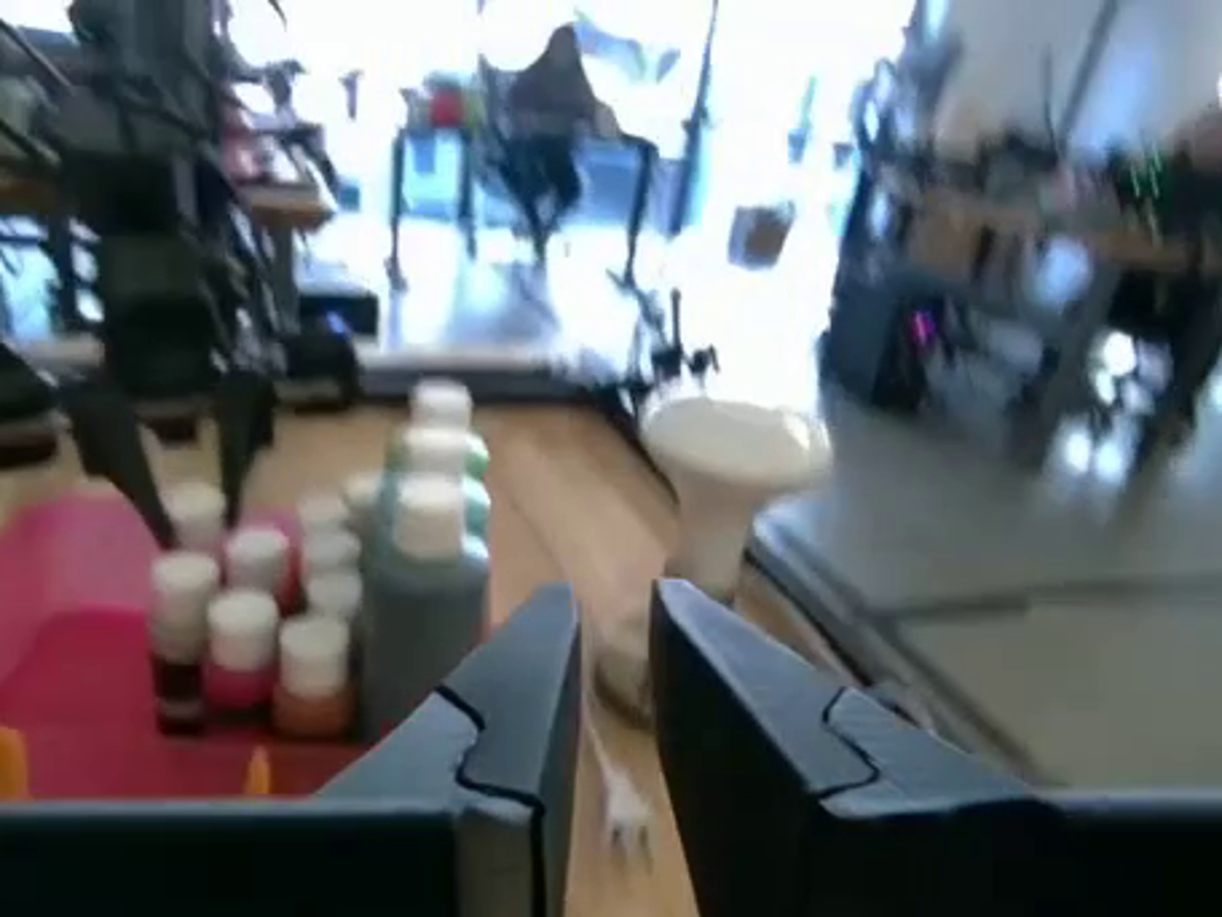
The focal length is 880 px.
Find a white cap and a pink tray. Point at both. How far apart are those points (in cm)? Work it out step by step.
White cap: pixel (317, 634), depth ≈ 34.4 cm
Pink tray: pixel (20, 655), depth ≈ 45.4 cm
Offset across the image ≈ 18.8 cm
Depth offset = 45.4 - 34.4 = 11.0 cm
Distance = sqrt(offset across the image^2 + depth offset^2) = sqrt(18.8^2 + 11.0^2) = 21.8 cm
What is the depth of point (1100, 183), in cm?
321.7
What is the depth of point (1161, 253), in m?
2.882
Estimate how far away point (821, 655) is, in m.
0.535
